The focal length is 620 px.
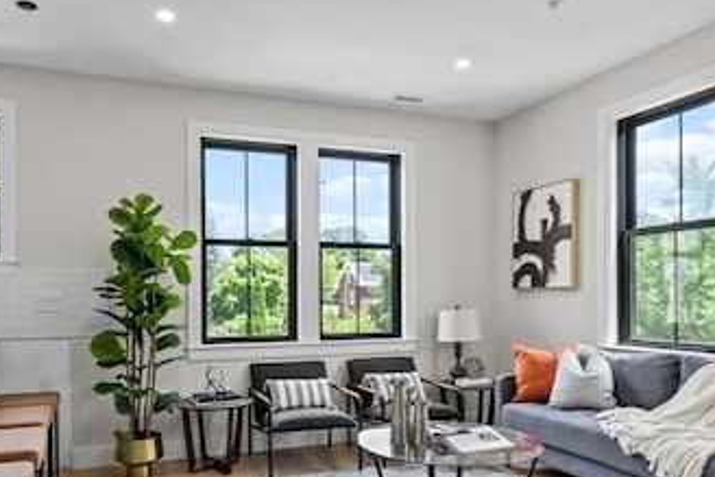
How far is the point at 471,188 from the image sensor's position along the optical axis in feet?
19.0

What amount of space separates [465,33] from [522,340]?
8.84 feet

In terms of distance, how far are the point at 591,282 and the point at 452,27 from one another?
2.16 meters

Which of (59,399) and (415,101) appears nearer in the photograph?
(59,399)

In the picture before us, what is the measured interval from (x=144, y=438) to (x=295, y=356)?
1405 mm

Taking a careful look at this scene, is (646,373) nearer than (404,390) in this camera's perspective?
No

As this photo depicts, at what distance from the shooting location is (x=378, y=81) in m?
4.81

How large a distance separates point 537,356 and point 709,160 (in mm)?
1628

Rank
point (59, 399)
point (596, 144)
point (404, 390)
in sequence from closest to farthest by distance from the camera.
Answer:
point (404, 390) < point (59, 399) < point (596, 144)

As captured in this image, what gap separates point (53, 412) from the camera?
3212mm

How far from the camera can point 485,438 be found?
2.97 metres

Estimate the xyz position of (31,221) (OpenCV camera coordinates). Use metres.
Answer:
(-2.29, -0.12, 4.15)

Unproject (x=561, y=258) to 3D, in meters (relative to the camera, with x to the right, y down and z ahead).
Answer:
(1.58, 0.18, 5.04)

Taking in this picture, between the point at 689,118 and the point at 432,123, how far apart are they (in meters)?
2.05

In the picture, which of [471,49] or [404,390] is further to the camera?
[471,49]

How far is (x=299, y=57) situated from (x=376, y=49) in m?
0.51

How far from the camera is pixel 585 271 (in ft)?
15.9

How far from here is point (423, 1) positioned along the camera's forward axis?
11.8 feet

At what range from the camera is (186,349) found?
4501 millimetres

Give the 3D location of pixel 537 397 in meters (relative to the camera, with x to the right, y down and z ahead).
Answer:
(1.24, 1.13, 4.36)

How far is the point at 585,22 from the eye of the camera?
12.9 feet

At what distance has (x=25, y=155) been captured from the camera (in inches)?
164

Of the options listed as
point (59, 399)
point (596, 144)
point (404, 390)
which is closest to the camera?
point (404, 390)
